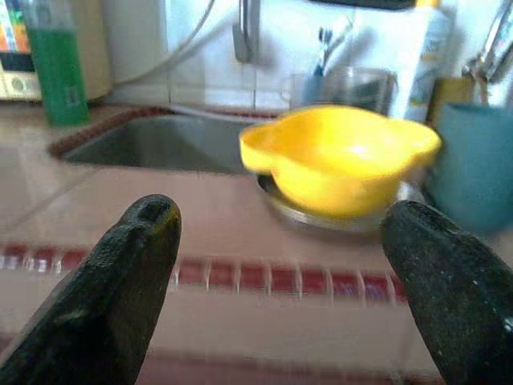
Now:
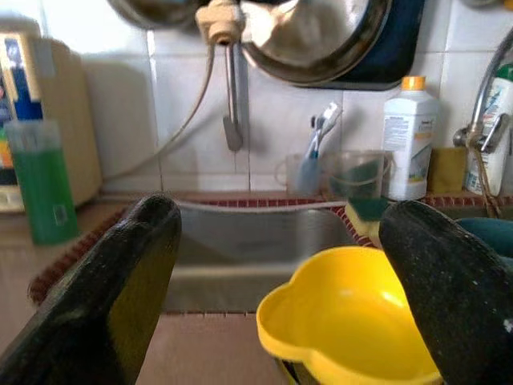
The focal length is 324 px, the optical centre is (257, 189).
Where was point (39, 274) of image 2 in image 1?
[55, 141]
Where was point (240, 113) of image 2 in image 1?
[250, 24]
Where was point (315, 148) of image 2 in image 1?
[321, 64]
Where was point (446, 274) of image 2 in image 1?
on the gripper
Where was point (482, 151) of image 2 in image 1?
[488, 80]
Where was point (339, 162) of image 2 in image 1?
[342, 77]
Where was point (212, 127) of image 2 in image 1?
[221, 38]
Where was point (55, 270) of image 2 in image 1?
[69, 142]
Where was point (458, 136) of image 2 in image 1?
[467, 66]
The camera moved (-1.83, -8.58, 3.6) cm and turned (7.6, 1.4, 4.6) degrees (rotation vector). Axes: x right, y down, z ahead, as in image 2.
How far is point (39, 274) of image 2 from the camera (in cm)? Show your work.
In image 1: (55, 141)
Lens distortion: small
With the camera's turn undone = (55, 141) rotated by (-7.6, -1.4, -4.6) degrees = (44, 201)
Shift in y = 201 - 274 = -73 px
Pixels from centre = 201 - 189 = 12 px
Depth = (focal length × move down - pixels from centre × move ahead) / shift = (324 × (-8.58) - 12 × 3.6) / (-73) = (-2779.92 - 43.2) / (-73) = -2823.12 / (-73) = 38.7 cm
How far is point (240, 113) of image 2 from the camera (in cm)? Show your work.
In image 1: (250, 24)
Lens distortion: small
With the camera's turn undone = (250, 24) rotated by (-7.6, -1.4, -4.6) degrees = (232, 76)
Shift in y = 76 - 113 = -37 px
Pixels from centre = 76 - 189 = -113 px
Depth = (focal length × move down - pixels from centre × move ahead) / shift = (324 × (-8.58) - (-113) × 3.6) / (-37) = (-2779.92 - (-406.8)) / (-37) = -2373.12 / (-37) = 64.1 cm
